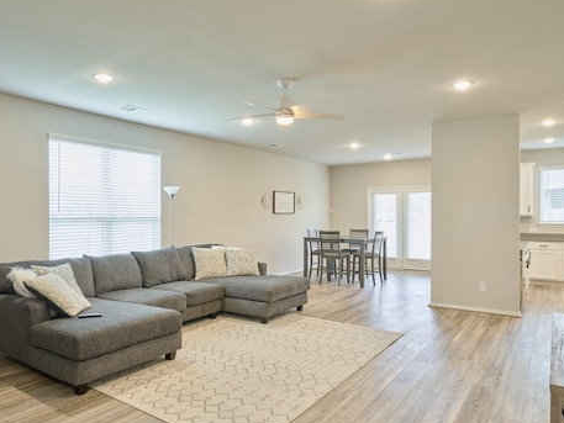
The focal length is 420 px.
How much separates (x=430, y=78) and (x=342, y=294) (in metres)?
3.95

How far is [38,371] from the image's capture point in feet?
10.9

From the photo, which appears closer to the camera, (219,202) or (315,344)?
(315,344)

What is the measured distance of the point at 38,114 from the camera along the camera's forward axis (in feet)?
15.1

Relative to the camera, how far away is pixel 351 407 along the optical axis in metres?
2.91

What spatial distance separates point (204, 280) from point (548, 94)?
4451 millimetres

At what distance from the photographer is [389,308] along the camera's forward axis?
600cm

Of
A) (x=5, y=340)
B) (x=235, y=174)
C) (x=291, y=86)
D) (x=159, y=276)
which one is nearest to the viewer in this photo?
(x=5, y=340)

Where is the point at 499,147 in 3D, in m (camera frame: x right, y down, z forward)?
(2.78, -0.82, 5.70)

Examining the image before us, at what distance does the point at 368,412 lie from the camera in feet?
9.33

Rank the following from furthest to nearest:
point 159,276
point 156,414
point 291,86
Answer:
point 159,276, point 291,86, point 156,414

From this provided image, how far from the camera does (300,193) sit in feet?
32.3

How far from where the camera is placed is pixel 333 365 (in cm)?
367

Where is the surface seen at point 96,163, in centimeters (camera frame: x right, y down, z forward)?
(-241, -62, 525)

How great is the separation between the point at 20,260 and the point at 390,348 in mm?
4031

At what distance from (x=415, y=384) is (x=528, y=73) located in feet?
9.60

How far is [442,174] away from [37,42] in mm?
5131

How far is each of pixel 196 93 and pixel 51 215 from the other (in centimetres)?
225

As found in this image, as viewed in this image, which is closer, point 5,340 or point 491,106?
point 5,340

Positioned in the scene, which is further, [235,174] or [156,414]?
[235,174]

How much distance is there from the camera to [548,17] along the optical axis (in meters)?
2.89

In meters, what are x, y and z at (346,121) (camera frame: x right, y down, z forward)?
(0.87, -1.24, 5.90)

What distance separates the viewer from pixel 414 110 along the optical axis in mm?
5348
